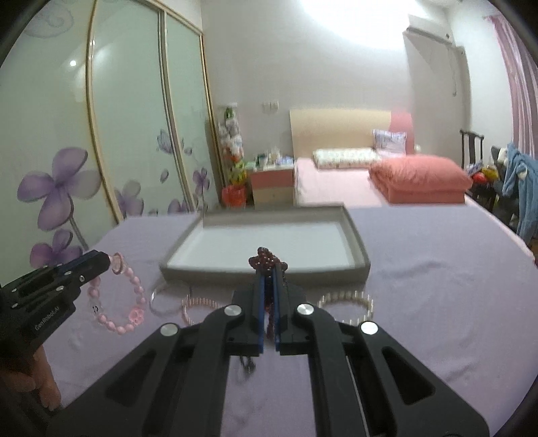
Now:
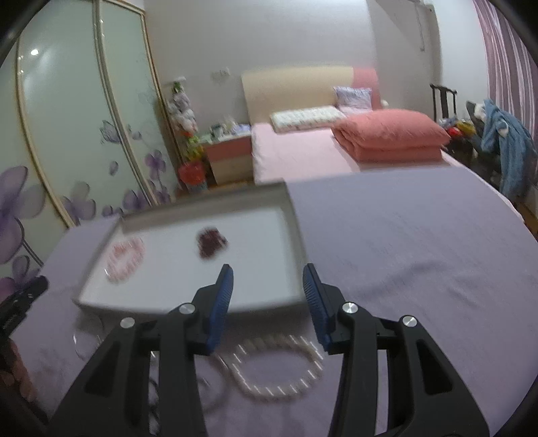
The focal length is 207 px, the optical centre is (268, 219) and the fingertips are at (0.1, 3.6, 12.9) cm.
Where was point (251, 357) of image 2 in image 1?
[327, 304]
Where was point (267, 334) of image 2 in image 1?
[340, 291]
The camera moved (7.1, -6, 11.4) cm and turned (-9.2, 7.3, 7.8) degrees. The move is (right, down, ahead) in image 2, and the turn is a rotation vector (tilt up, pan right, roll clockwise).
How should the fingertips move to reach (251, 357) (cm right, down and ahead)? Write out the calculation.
Same point in image 1: (327, 304)
Lens distortion: too large to triangulate
Depth by eye: about 15.1 cm
Right of the camera: about -1.5 cm
Down from the camera: about 12.0 cm
Offset = (right, down, depth) - fingertips = (-1.5, 12.0, 15.1) - (0.1, 3.6, 12.9) = (-1.6, 8.4, 2.2) cm
Between the fingers? no
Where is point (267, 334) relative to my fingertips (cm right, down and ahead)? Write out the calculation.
Same point in image 1: (340, 291)
Lens distortion: noticeable, but triangulation still works here
Corrected for the turn = (340, 291) rotated by (9.2, -7.3, -7.8) degrees = (316, 246)
Disparity in y = 246 - 334 = -88 px
Pixels from centre = 246 - 219 = 27 px
Depth = (focal length * move down - pixels from centre * move ahead) / disparity = (207 * (-6) - 27 * 11.4) / (-88) = (-1242 - 307.8) / (-88) = -1549.8 / (-88) = 17.6 cm
Right of the camera: about -0.1 cm
Down from the camera: about 11.0 cm
Offset = (right, down, depth) - fingertips = (-0.1, 11.0, 17.6) - (0.1, 3.6, 12.9) = (-0.2, 7.4, 4.7) cm
Between the fingers? no
